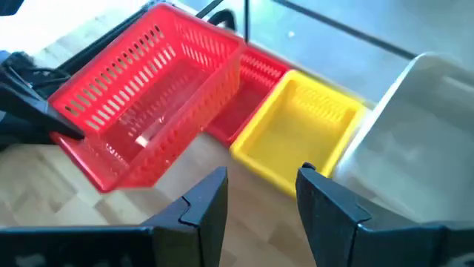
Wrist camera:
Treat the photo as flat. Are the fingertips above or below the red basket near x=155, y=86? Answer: below
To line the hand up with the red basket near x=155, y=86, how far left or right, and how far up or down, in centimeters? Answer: 11.5 centimetres left, 0.8 centimetres up
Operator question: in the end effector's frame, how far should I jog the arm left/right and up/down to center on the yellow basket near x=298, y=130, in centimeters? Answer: 8.4 centimetres right, 7.7 centimetres down
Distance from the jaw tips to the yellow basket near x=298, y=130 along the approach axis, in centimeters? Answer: about 27.9 centimetres
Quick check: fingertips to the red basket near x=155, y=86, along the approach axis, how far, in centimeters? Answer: about 19.9 centimetres
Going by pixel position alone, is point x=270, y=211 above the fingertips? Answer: no
